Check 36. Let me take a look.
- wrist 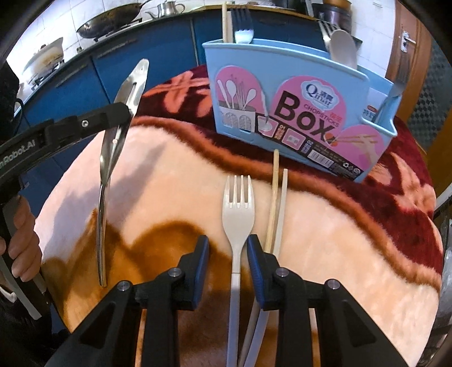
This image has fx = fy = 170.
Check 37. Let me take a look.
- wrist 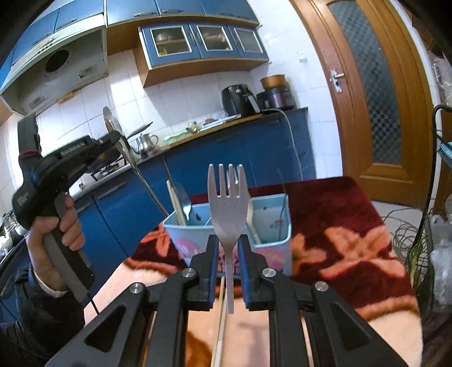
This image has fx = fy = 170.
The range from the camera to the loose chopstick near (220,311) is 20 centimeters.
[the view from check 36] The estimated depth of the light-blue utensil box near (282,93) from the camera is 12 centimeters.
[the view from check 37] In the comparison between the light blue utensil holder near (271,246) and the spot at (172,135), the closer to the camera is the light blue utensil holder near (271,246).
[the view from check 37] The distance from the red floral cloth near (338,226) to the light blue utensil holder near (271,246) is 16 centimeters.
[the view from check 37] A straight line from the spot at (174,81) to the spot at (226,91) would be 43 centimeters long.
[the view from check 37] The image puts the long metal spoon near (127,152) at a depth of 22 centimeters.
